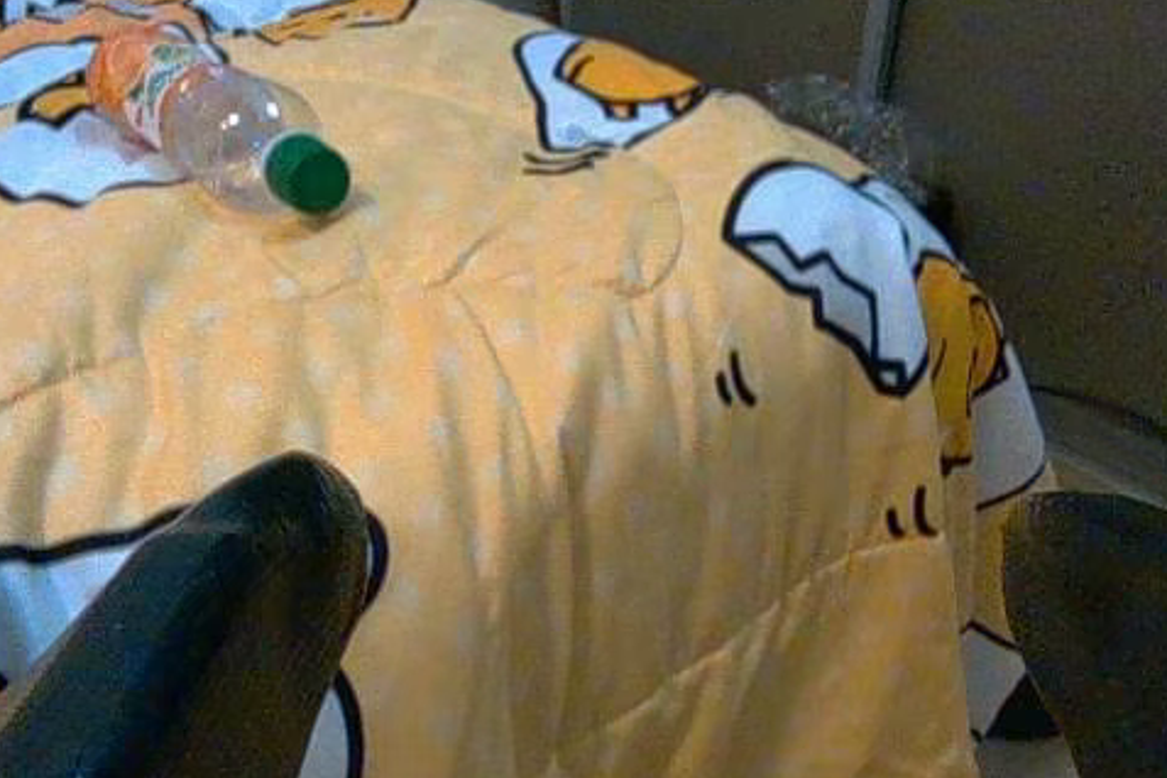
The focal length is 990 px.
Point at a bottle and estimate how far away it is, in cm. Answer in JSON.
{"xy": [218, 116], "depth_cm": 42.1}
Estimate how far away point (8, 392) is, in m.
0.315
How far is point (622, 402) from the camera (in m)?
0.370
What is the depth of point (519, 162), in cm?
45.4
